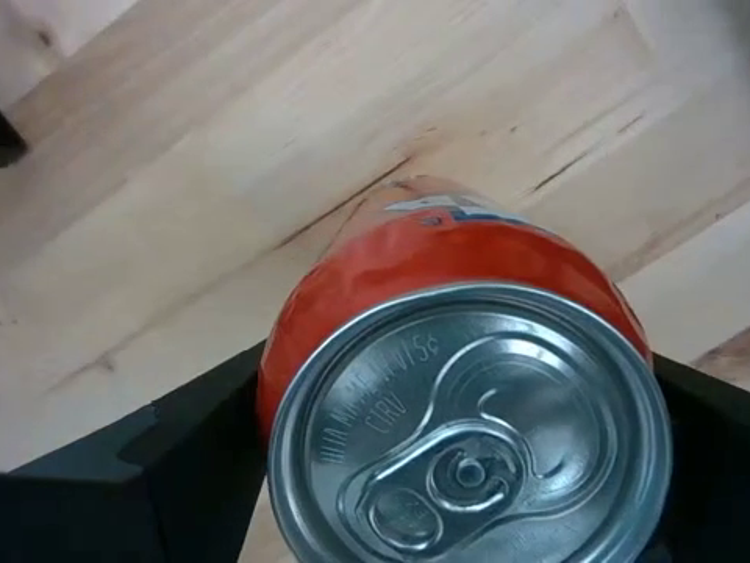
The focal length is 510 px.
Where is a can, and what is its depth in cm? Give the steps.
Position in the image: (464, 415)
Opposite edges: (261, 368), (650, 371)
Size in the image = sqrt((650 - 261)^2 + (371 - 368)^2) = 389 px
Actual size: about 5.7 cm
Depth = focal length * actual size / size in the image = 510 * 5.7 / 389 = 7.5 cm
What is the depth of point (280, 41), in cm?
17.3
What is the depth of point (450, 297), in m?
0.068
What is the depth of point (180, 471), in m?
0.062
